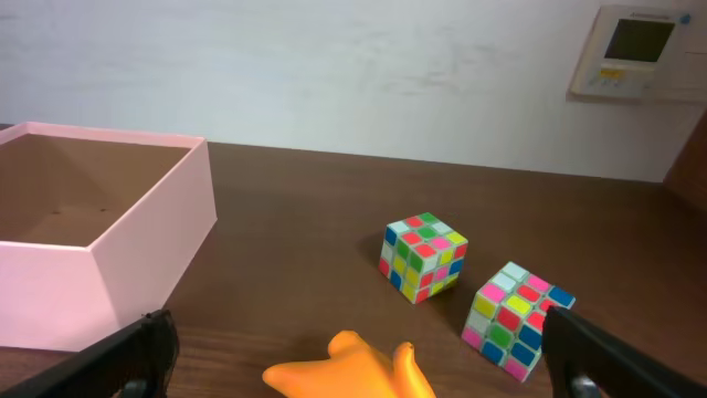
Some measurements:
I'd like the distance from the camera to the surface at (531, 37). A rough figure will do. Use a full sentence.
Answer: The image puts the surface at (531, 37) at a depth of 526mm.
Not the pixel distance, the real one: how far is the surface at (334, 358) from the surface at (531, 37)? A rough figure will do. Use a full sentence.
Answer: As the crow flies, the surface at (334, 358) to the surface at (531, 37) is 534mm.
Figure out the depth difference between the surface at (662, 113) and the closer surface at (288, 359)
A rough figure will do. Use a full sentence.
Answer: Relative to the camera, the surface at (662, 113) is deeper than the surface at (288, 359) by 303mm.
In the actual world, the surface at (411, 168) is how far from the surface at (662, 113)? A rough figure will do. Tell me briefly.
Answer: Straight-line distance, the surface at (411, 168) to the surface at (662, 113): 416mm.
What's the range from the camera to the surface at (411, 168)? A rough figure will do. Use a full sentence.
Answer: The z-distance from the camera to the surface at (411, 168) is 596mm.
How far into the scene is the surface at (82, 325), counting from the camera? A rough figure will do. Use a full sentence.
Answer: From the look of it, the surface at (82, 325) is 244mm from the camera.
